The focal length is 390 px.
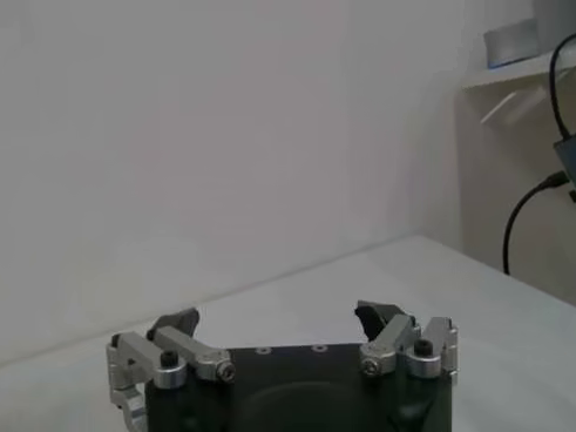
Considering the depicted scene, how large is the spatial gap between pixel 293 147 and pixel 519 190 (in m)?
0.345

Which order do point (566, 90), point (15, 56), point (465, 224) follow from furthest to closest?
point (465, 224)
point (566, 90)
point (15, 56)

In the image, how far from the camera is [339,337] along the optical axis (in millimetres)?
402

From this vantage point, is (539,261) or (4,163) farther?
(539,261)

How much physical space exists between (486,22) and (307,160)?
29.5 cm

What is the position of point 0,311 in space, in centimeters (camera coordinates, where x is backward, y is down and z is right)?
(-53.4, 14.2, -42.7)

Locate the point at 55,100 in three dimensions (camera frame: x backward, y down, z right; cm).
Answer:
(-48.3, -15.1, -30.4)

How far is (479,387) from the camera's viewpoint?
292 millimetres

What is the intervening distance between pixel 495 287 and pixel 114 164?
48.5 centimetres

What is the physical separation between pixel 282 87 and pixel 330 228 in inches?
8.31

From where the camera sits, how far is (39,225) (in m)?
0.520

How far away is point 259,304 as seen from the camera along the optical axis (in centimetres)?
52.8

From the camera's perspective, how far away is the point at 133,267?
0.550 metres

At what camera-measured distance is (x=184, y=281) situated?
56.8 centimetres

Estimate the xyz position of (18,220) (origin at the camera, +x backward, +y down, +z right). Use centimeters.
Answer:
(-51.5, 0.6, -38.2)

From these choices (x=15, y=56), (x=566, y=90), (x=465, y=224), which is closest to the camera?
(x=15, y=56)

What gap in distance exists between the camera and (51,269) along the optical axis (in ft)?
1.746

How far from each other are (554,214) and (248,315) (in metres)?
0.473

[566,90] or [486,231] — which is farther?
[486,231]

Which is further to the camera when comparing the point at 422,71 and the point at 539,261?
the point at 539,261

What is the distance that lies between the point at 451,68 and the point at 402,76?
0.221 feet

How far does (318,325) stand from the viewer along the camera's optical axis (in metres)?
0.436

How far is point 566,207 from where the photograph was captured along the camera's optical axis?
592 millimetres
